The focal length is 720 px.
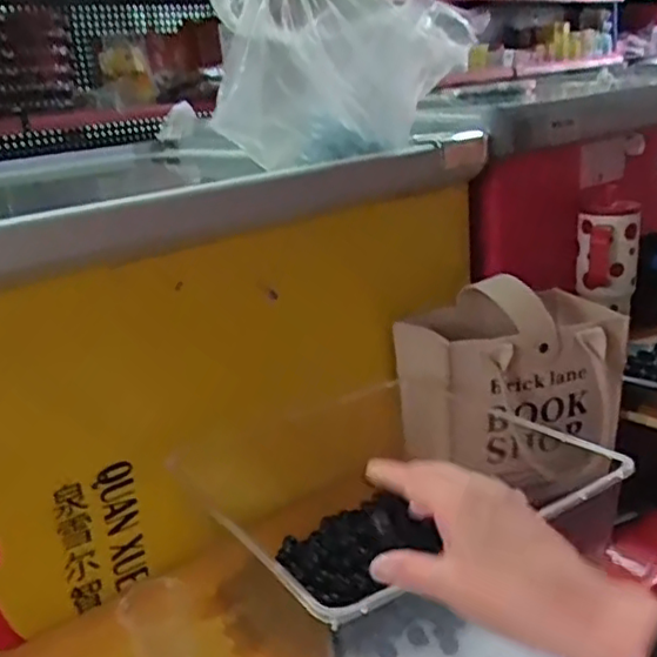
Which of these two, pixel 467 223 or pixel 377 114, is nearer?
pixel 377 114

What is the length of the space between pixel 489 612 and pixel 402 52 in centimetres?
76.4

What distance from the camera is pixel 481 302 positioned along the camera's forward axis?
870 millimetres

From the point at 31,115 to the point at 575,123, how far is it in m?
1.56

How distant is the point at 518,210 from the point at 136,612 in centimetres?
78.3

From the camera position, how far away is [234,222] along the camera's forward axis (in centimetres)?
81.2

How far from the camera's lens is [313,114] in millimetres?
911

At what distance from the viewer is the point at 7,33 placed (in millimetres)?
2085

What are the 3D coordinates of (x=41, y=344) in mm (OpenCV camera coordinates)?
(-292, 17, 718)

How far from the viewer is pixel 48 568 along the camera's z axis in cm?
72.2

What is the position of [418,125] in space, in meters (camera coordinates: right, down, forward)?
(0.134, -0.303, 1.068)

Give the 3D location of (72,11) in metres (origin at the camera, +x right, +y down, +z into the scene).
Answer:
(-0.789, -0.978, 2.158)

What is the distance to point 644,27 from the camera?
2.41m

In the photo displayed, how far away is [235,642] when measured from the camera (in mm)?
680

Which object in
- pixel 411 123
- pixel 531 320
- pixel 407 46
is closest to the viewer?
pixel 531 320

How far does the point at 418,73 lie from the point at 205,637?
743mm

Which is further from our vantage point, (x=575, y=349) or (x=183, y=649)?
(x=575, y=349)

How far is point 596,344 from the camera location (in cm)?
84.7

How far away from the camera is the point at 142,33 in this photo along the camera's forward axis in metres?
2.35

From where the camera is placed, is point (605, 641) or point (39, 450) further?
point (39, 450)

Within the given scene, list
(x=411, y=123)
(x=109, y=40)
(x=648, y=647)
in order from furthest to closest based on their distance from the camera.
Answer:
(x=109, y=40) → (x=411, y=123) → (x=648, y=647)

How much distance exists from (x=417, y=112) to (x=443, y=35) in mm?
120

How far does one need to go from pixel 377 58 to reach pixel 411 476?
648 mm
